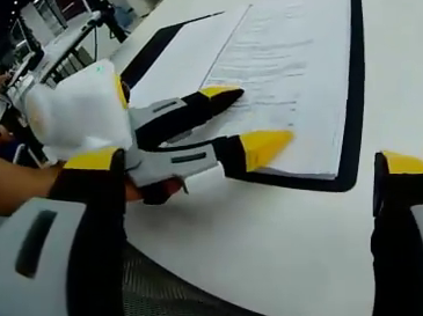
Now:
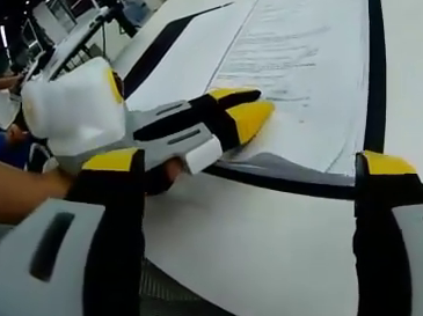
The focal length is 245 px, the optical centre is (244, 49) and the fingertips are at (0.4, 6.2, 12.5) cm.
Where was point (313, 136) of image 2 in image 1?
[300, 137]
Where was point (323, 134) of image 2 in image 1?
[309, 136]
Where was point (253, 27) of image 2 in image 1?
[242, 36]
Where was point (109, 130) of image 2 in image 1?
[118, 138]
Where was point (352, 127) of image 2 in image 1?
[335, 130]
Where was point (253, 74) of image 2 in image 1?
[242, 80]
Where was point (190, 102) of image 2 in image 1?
[184, 99]
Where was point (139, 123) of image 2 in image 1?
[138, 121]
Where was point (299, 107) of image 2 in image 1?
[287, 110]
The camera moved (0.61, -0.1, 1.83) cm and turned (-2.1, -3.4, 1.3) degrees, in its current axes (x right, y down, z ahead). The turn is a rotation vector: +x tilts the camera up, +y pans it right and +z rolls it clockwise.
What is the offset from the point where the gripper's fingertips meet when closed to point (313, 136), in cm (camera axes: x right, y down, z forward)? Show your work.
In image 1: (300, 137)
Lens distortion: small
Without the rotation = (300, 137) rotated by (2.1, 3.4, -1.3) degrees = (317, 127)
Disparity in y = 127 - 136 = -9 px, too small to triangulate
Depth ~ 17.4 cm
Right of the camera ~ 5.2 cm
Down from the camera ~ 6.6 cm
From the fingertips = (right, down, depth) - fingertips = (5.2, 6.6, 17.4) - (0.4, 6.2, 12.5) = (4.8, 0.4, 4.9) cm
If I closed now, would that point be between the fingertips? no
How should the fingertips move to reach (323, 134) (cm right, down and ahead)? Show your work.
In image 1: (309, 136)
Lens distortion: too large to triangulate
Depth ~ 17.0 cm
Right of the camera ~ 6.0 cm
Down from the camera ~ 6.4 cm
From the fingertips = (right, down, depth) - fingertips = (6.0, 6.4, 17.0) - (0.4, 6.2, 12.5) = (5.6, 0.2, 4.5) cm
If I closed now, would that point be between the fingertips? no
